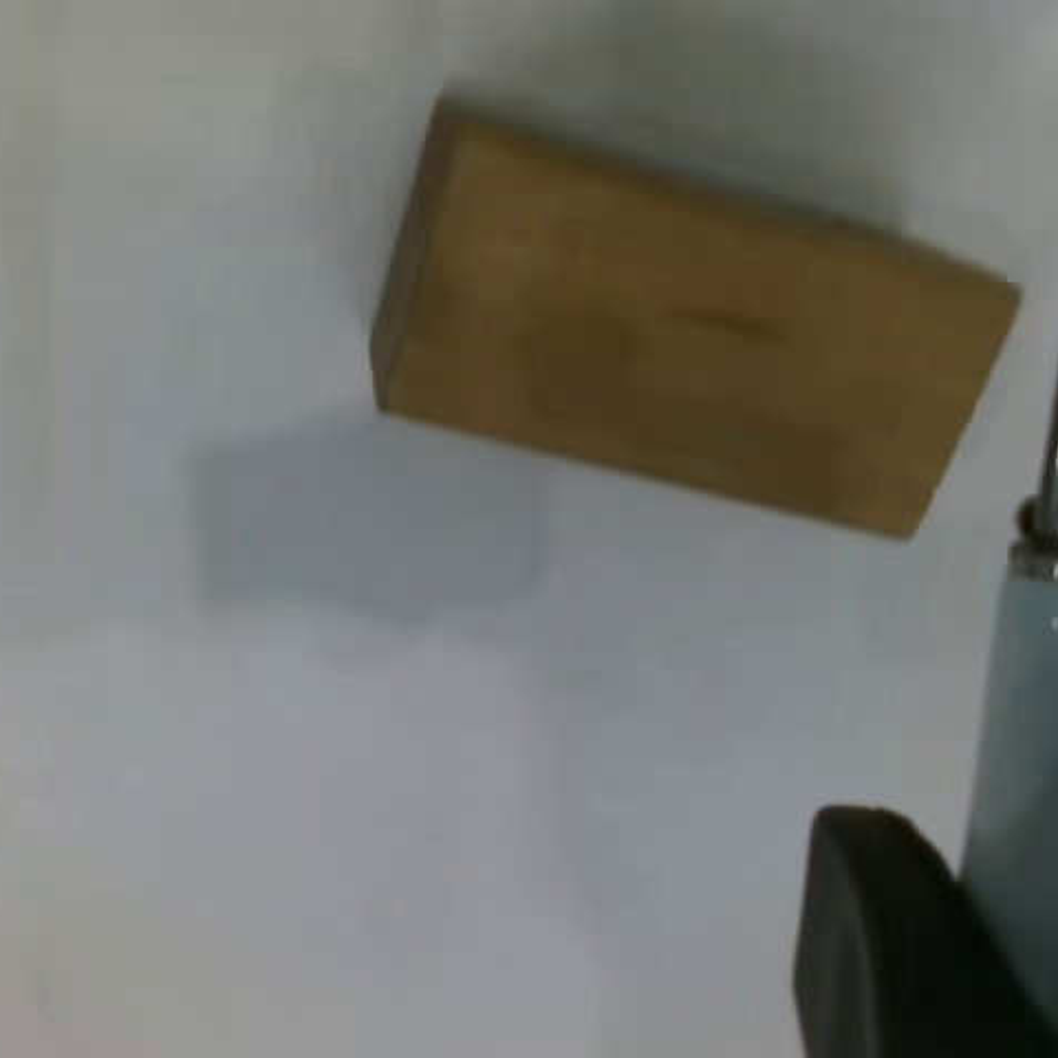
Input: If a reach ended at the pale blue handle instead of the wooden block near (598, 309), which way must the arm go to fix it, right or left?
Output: left
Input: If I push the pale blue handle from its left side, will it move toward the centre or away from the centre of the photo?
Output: away from the centre
